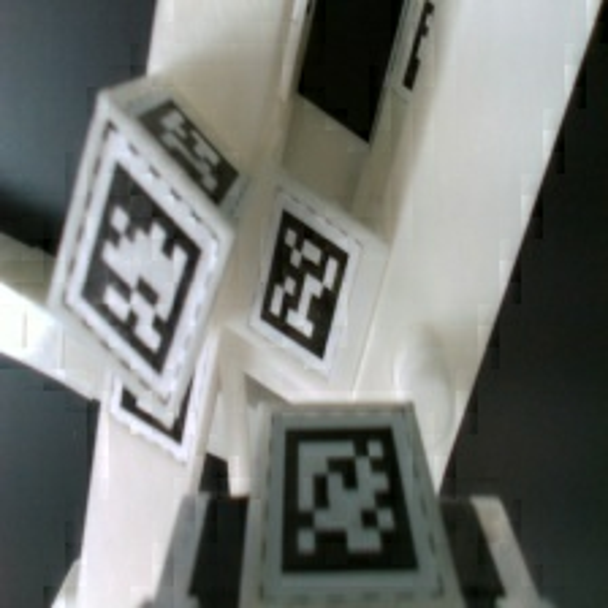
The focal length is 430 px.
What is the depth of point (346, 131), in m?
0.204
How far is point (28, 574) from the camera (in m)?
0.276
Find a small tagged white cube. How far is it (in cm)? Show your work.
Pixel: (147, 234)
Edges: (67, 228), (224, 270)
Size in the image = sqrt((224 - 67)**2 + (270 - 228)**2) = 163 px
Physical size ~ 3.3 cm
Distance = focal length * physical size / size in the image = 430 * 3.3 / 163 = 8.7 cm
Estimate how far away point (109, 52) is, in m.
0.208
